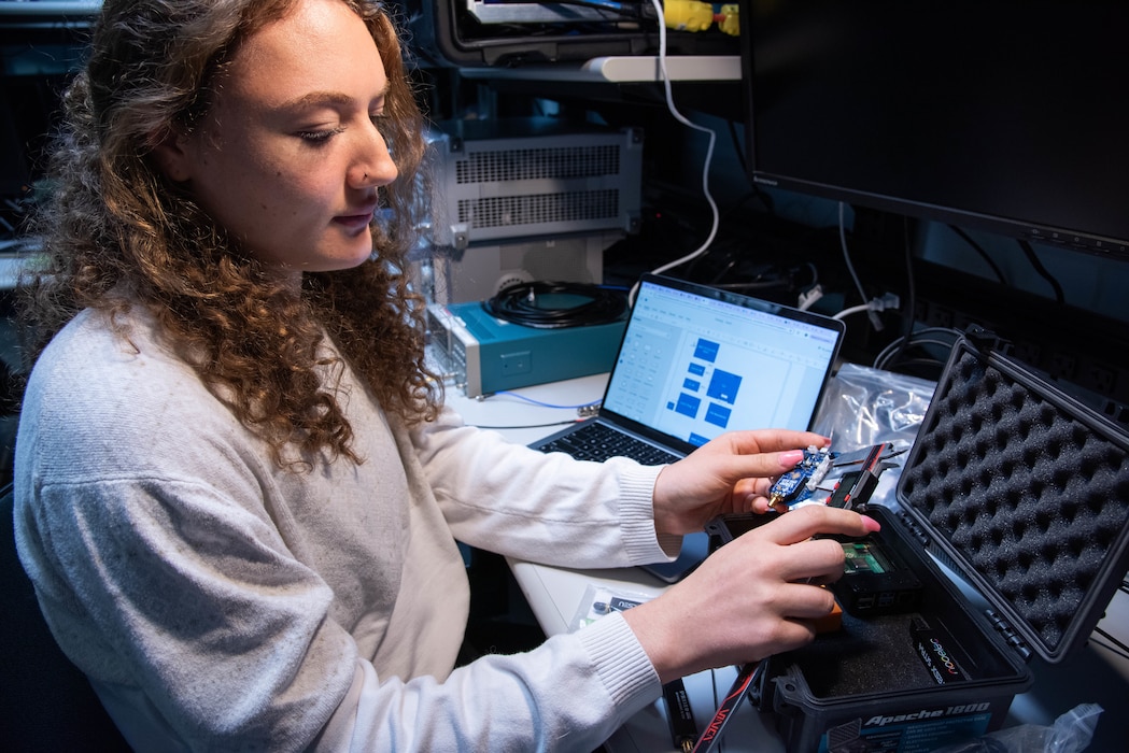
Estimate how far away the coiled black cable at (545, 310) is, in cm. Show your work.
Edge pixels: (481, 304), (627, 304)
Physical span ≈ 30.0 cm
Span in pixels = 627 − 481 = 146 px
Focal length ≈ 730 px
Distance from the camera = focal length × physical span ÷ span in pixels = 730 × 30.0 ÷ 146 = 150.0 cm
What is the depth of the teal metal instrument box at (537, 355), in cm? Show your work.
Edge pixels: (431, 338), (624, 326)
Physical span ≈ 38.0 cm
Span in pixels = √((624 − 431)² + (338 − 326)²) = 193 px
Distance from the camera = focal length × physical span ÷ span in pixels = 730 × 38.0 ÷ 193 = 143.7 cm
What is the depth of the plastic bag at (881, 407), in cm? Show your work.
Edge pixels: (821, 402), (921, 424)
Physical span ≈ 15.6 cm
Span in pixels = √((921 − 821)² + (424 − 402)²) = 102 px
Distance from the camera = focal length × physical span ÷ span in pixels = 730 × 15.6 ÷ 102 = 111.6 cm
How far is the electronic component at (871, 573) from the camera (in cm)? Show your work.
Edge pixels: (831, 586), (921, 586)
Physical span ≈ 9.1 cm
Span in pixels = 921 − 831 = 90 px
Distance from the camera = focal length × physical span ÷ span in pixels = 730 × 9.1 ÷ 90 = 73.8 cm
